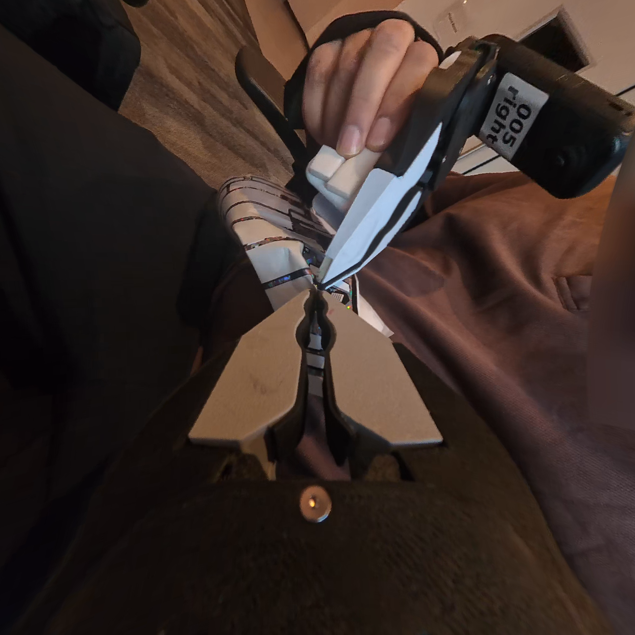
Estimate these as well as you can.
The distance between the lens and the sticker sheet at (x=271, y=237) is 0.152m.
The point at (x=284, y=362) lies at roughly 0.087m from the camera.
Depth comparison of the point at (x=146, y=163) and the point at (x=434, y=395): the farther is the point at (x=146, y=163).
Relative to the camera, the point at (x=538, y=162) sits at a depth of 0.161m.
Seen from the camera, the point at (x=510, y=3) lies at a depth of 1.809m.
The depth of the point at (x=136, y=411) is 0.164m.
Straight-line distance, the point at (x=434, y=395) to the sticker sheet at (x=271, y=237): 0.118m.
